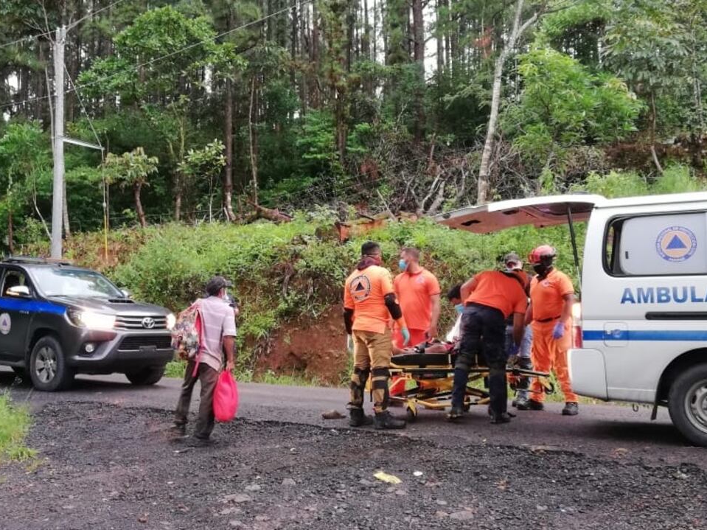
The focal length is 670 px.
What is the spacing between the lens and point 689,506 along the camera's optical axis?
429 cm

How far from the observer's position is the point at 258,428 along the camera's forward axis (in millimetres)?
7052

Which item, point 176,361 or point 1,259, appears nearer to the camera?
point 1,259

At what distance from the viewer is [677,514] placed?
4.16 metres

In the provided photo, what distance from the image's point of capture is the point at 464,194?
20095 mm

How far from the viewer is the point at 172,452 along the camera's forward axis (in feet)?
20.3

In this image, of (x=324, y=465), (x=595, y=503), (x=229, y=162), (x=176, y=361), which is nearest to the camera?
(x=595, y=503)

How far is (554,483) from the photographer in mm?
4813

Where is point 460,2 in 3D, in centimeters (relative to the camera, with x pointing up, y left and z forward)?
(1167, -476, 2980)

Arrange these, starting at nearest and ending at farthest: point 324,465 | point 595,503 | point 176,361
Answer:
point 595,503, point 324,465, point 176,361

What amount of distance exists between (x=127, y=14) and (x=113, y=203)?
29.6 feet

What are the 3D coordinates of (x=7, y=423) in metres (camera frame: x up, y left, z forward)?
(-1.66, 3.62, 7.12)

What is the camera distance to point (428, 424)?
7084mm

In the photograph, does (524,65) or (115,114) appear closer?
(524,65)

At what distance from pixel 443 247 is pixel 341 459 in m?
9.17

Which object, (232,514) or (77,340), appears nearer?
(232,514)

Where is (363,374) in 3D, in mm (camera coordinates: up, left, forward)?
(-1129, -107, 6909)

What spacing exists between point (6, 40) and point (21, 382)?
94.4ft

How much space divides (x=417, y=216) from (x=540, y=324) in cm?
1048

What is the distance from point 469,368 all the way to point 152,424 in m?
3.52

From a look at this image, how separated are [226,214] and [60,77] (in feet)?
30.8

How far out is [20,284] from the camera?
1040 cm

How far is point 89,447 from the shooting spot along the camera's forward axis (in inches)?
258
